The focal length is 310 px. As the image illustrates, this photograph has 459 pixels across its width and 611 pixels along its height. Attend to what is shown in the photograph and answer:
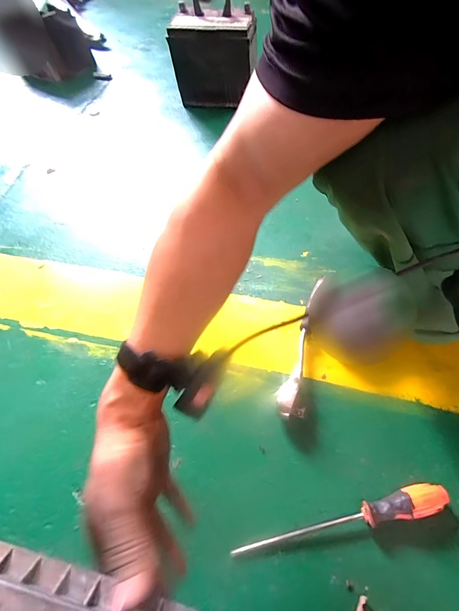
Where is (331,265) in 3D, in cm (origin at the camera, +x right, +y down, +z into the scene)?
(20.5, -8.1, 57.5)

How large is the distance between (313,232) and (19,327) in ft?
1.914

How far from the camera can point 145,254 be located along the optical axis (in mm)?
645

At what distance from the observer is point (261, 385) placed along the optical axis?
1.645 feet

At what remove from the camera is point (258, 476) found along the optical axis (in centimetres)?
45.3

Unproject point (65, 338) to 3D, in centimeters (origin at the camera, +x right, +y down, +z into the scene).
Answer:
(-27.8, 5.1, 57.7)

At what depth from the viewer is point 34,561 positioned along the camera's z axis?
27.3 cm

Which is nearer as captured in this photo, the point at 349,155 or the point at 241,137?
the point at 349,155

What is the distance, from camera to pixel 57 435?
0.506 m

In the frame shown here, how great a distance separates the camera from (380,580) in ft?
1.252

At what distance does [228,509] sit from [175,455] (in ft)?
0.328

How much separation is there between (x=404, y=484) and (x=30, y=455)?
1.726 feet

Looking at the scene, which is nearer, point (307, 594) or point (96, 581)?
point (96, 581)

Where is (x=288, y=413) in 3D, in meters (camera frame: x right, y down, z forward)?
(0.090, 0.151, 0.447)

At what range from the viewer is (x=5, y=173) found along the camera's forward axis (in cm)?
81.5

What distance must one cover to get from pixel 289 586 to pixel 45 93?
4.510ft

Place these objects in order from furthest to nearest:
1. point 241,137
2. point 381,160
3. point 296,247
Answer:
point 296,247 > point 241,137 > point 381,160

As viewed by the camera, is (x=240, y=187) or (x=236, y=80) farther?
(x=236, y=80)

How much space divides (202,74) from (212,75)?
0.088 feet

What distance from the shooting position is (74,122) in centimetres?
91.1

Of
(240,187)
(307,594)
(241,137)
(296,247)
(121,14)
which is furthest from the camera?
(121,14)

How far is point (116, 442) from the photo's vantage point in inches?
11.06

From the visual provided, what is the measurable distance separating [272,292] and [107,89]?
0.943 meters
